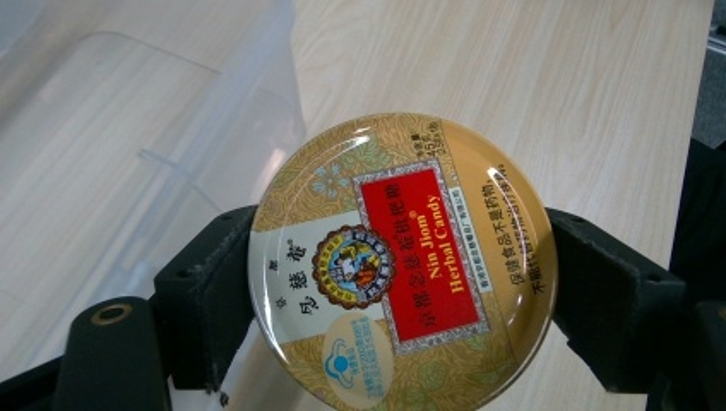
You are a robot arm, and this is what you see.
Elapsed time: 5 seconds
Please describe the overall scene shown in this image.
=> A black two-fingered gripper holds a round gold tin labelled Nin Jiom Herbal Candy over a pale wood-grain table. A translucent plastic container stands on the left side of the table.
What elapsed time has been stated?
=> The stated elapsed time is 5 seconds.
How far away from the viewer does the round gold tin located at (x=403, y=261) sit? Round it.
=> approximately 3 inches
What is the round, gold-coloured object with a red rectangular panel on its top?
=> A tin of herbal candy
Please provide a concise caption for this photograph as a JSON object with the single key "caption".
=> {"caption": "A robotic gripper holds a round tin of Nin Jiom Herbal Candy above a light wooden table."}
